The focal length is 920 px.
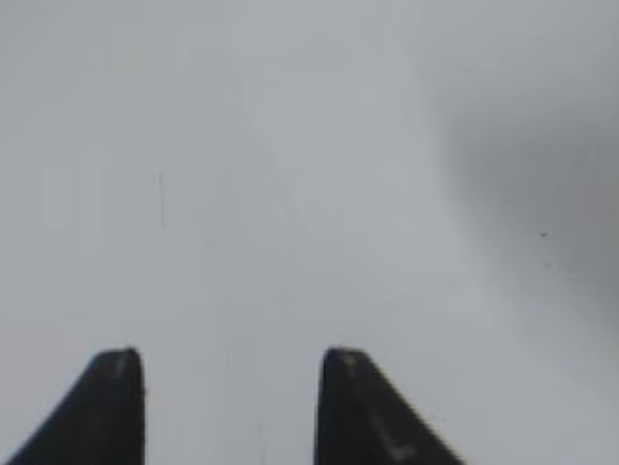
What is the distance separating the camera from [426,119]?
1.655ft

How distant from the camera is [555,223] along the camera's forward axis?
1.516ft

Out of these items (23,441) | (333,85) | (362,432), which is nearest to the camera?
(362,432)

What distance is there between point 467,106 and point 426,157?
0.05 m

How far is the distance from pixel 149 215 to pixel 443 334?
14.9cm

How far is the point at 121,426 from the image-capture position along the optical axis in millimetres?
97

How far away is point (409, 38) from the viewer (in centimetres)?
54.8

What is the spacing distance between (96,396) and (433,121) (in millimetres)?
419

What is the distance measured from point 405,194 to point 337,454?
369 millimetres

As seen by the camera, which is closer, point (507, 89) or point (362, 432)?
point (362, 432)

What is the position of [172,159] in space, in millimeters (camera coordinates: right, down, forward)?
(-71, -38, 476)

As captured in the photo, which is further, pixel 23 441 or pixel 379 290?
pixel 379 290

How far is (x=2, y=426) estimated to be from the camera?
1.229 ft

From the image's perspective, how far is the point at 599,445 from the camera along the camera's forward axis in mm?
389

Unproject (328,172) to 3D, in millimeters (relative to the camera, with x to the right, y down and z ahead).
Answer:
(10, -31, 475)

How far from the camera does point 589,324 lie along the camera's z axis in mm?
426

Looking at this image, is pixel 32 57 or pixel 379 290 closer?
pixel 379 290

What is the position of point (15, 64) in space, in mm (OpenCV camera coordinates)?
(-170, -97, 518)

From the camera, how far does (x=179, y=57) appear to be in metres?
0.53

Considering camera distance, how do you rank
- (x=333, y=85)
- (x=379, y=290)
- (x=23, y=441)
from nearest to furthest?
(x=23, y=441) < (x=379, y=290) < (x=333, y=85)

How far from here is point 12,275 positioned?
42.2 centimetres

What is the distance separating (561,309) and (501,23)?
0.20 metres

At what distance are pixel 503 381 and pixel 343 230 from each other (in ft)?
0.33
